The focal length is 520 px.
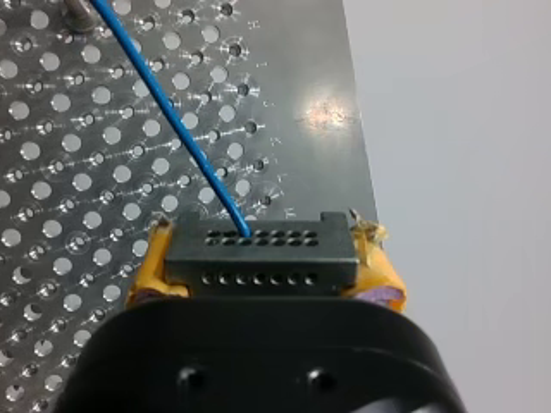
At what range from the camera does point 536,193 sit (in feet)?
1.180

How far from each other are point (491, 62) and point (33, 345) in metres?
0.318

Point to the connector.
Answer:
(262,250)

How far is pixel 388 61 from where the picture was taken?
1.062 ft

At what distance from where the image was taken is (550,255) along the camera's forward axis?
37.0cm

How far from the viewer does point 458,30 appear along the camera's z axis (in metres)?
0.329

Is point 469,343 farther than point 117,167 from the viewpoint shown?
Yes

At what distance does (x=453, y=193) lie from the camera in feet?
1.123

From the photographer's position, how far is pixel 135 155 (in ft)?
0.880

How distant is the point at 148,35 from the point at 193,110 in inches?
1.70

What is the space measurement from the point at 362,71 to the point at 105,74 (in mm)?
150

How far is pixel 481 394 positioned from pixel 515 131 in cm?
18.3

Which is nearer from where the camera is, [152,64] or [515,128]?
[152,64]

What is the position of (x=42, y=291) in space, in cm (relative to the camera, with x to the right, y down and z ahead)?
(-12.1, 4.4, 26.6)

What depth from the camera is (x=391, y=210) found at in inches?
13.09

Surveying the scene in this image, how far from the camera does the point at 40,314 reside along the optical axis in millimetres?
267

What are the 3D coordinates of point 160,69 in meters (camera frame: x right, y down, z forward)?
(-0.059, -0.071, 0.269)

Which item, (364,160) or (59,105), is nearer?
(59,105)
